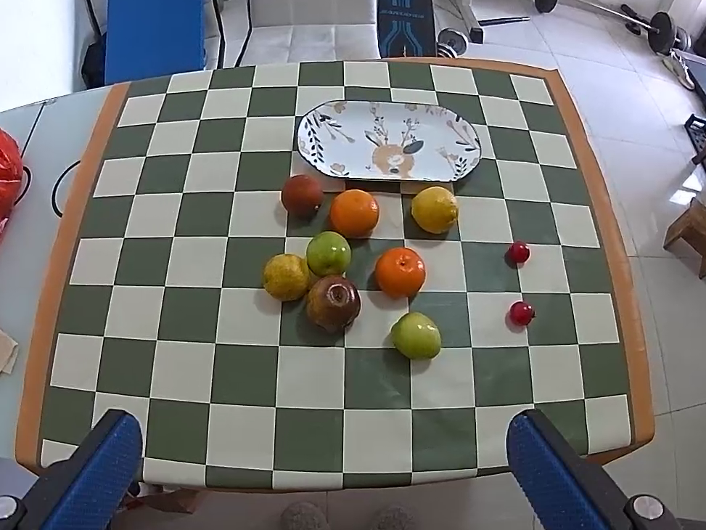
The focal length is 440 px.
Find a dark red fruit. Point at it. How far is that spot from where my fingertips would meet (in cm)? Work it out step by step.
Where the fingertips would meet: at (320, 396), depth: about 13.1 cm
Dark red fruit: at (302, 194), depth: about 56.2 cm
Ahead = object depth - fingertip depth = 56.2 - 13.1 = 43.1 cm
Right of the fingertips: about -2.5 cm
Down from the fingertips: about -14.4 cm
Total distance = sqrt(ahead^2 + right^2 + down^2) = sqrt(43.1^2 + (-2.5)^2 + (-14.4)^2) = 45.5 cm
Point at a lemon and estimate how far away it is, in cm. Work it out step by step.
Pixel: (434, 209)
Opposite edges: (422, 189), (448, 232)
Size in the image = sqrt((448 - 422)^2 + (232 - 189)^2) = 50 px
Actual size: about 6.5 cm
Distance from the camera = focal length * actual size / size in the image = 440 * 6.5 / 50 = 57.2 cm
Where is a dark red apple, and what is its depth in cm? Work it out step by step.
Pixel: (332, 303)
Opposite edges: (317, 326), (349, 280)
Size in the image = sqrt((349 - 317)^2 + (326 - 280)^2) = 56 px
Actual size: about 6.5 cm
Distance from the camera = focal length * actual size / size in the image = 440 * 6.5 / 56 = 51.1 cm
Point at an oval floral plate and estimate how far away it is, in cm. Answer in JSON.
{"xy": [389, 141], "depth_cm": 64.2}
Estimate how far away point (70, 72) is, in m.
1.041
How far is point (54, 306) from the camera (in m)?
0.552
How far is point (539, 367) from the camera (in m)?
0.508
